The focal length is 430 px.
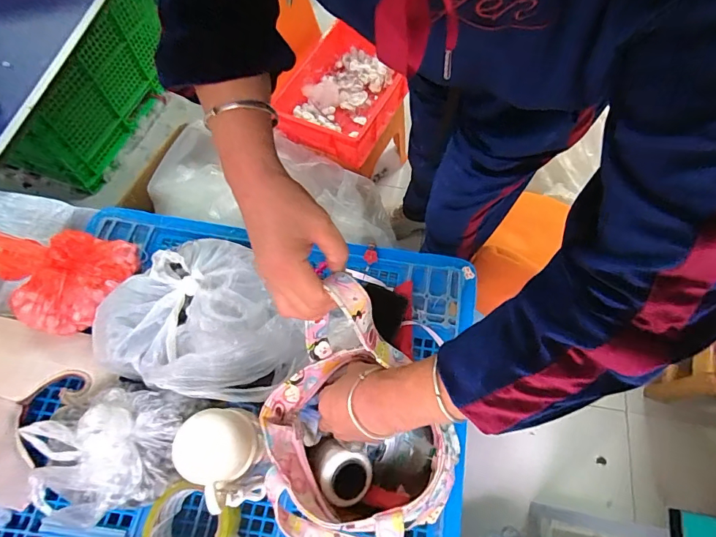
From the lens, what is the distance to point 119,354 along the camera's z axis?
21.48 inches

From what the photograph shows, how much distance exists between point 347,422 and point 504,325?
0.650ft

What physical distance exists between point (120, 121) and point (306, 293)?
1296 mm

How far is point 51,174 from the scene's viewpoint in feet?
4.554

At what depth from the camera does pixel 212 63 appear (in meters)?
0.384

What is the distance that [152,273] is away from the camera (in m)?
0.595

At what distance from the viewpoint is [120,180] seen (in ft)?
4.618

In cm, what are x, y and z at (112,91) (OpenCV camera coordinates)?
(-71.8, -52.0, 132.4)

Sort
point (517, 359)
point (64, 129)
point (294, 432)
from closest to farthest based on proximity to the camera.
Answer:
1. point (517, 359)
2. point (294, 432)
3. point (64, 129)

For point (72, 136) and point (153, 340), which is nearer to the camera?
point (153, 340)

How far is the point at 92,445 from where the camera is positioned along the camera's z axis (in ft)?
1.659

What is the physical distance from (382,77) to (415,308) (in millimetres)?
667

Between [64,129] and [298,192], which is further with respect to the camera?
[64,129]

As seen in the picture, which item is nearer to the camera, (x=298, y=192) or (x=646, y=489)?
(x=298, y=192)

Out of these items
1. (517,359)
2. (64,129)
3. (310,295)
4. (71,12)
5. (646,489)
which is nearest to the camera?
(517,359)

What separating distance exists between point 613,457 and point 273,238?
110.8cm

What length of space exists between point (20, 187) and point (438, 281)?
134.4 centimetres

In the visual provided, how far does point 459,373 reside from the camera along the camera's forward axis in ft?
1.112

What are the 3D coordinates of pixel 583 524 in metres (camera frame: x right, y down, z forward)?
(0.517, 0.584, 0.952)

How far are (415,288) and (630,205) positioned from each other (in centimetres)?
47.1

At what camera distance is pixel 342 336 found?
1.861 ft

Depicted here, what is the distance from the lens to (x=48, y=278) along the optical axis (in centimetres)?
61.9

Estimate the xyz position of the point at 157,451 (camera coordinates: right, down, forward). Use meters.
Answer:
(-0.240, 0.222, 0.539)
